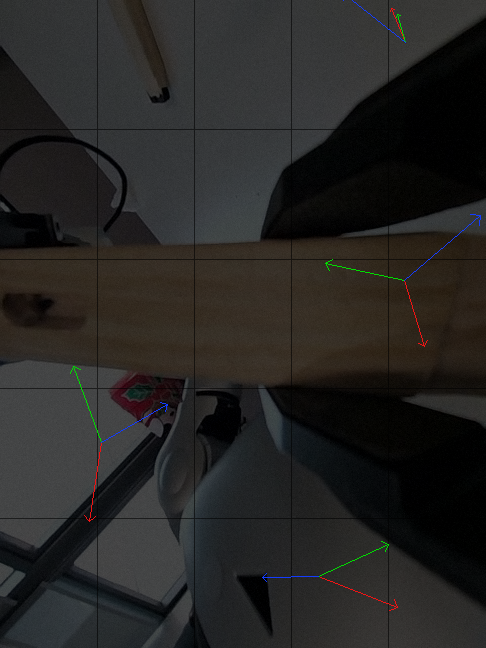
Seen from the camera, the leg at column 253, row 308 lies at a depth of 8.7 centimetres.
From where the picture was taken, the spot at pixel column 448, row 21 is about 17.1 centimetres away.
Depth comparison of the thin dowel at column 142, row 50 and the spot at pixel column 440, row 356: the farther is the thin dowel at column 142, row 50.
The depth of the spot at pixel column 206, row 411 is 29.1 centimetres.
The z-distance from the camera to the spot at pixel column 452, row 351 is 7.5 centimetres.
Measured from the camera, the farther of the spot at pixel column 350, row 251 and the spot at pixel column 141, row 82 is the spot at pixel column 141, row 82.
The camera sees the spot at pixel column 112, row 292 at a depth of 10.2 centimetres.
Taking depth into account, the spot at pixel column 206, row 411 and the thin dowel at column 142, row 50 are 40.1 centimetres apart.
